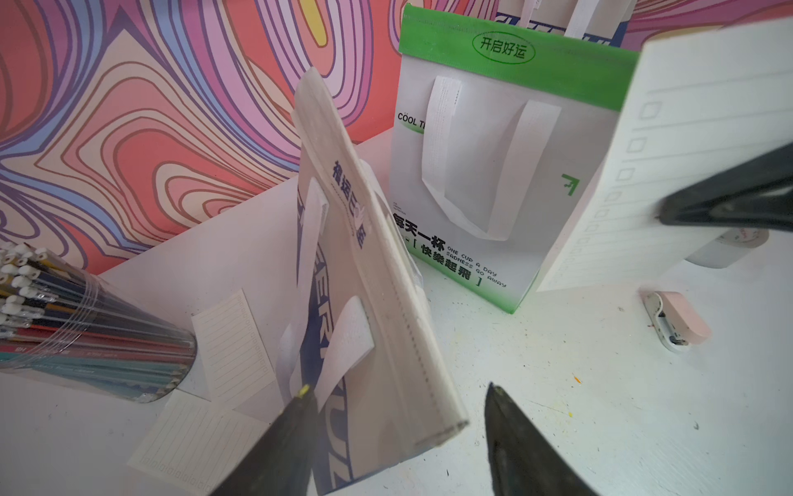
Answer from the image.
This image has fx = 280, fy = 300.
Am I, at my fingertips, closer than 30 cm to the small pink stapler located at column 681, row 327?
No.
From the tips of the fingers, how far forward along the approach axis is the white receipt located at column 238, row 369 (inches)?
Estimated 7.0 in.
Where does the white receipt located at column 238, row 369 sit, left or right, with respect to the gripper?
My answer: left.
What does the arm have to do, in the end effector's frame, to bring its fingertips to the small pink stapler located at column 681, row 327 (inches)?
Shift 12.6 in to the right, 5.2 in down and 6.9 in forward.
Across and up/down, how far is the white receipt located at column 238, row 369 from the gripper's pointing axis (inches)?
The in-plane displacement from the gripper axis to the white receipt located at column 238, row 369 amounts to 7.8 in to the left and 7.7 in down.
